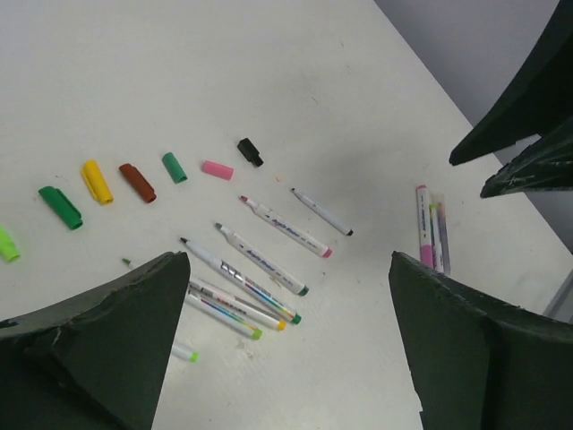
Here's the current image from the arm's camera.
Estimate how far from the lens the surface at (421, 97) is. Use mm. Close to 589 millimetres.
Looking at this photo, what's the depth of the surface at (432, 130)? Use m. Looks like 0.562 metres.
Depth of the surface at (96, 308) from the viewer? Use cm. Close to 8.6 centimetres.
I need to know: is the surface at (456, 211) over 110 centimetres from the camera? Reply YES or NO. NO
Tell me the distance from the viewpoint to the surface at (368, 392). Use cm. Roughly 33.6 centimetres.
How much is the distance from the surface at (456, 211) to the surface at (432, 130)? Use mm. That's roughly 146 millimetres.
